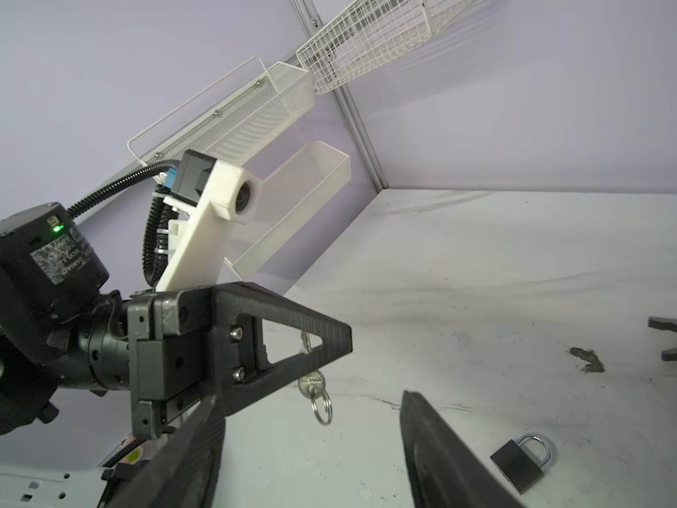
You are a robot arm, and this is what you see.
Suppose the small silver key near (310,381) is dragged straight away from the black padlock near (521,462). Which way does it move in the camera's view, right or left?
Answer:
Left
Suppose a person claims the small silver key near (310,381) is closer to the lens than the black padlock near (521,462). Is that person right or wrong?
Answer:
Right
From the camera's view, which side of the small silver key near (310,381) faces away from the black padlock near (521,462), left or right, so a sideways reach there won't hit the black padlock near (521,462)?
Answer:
Left
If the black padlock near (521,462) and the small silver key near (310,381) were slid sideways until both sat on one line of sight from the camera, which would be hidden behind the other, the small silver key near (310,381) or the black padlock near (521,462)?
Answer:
The black padlock
